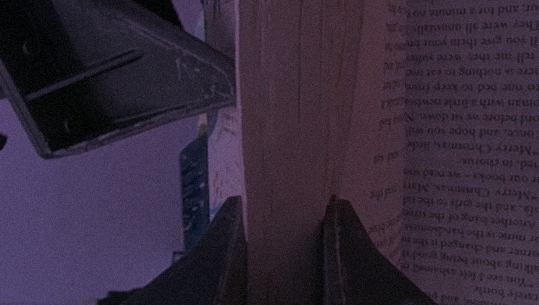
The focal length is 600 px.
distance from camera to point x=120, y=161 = 850 mm.
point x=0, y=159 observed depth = 786 mm.
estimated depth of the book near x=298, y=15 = 111 mm.
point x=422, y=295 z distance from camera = 83 mm.
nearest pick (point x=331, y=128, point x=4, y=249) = Point x=331, y=128.
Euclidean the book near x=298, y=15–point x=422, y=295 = 56 mm.
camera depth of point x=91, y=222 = 840 mm.
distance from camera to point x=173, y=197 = 884 mm.
